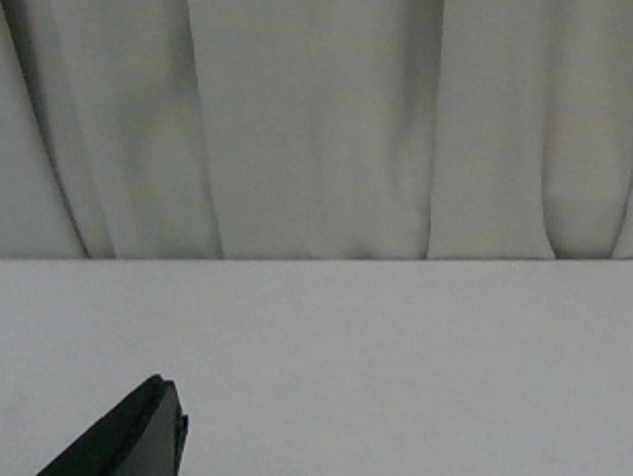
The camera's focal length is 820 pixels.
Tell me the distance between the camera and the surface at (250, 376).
approx. 46.4 centimetres
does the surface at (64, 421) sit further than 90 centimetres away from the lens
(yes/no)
no
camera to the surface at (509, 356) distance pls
approx. 46.3 centimetres
